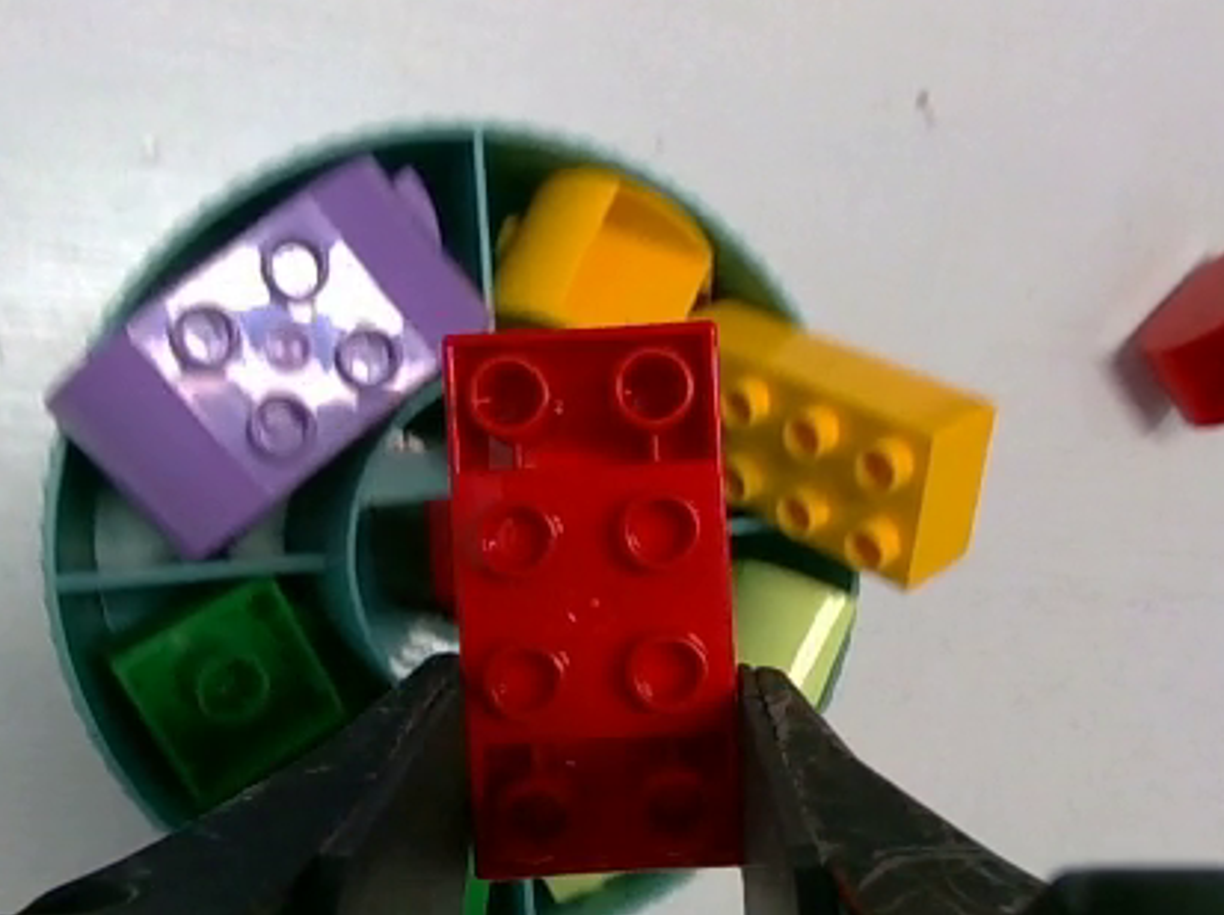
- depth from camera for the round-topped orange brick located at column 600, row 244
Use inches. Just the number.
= 8.6
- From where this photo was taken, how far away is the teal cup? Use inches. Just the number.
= 7.1
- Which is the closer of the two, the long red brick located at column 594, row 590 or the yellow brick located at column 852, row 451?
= long red brick
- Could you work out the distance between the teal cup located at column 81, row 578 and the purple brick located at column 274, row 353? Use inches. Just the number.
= 2.0
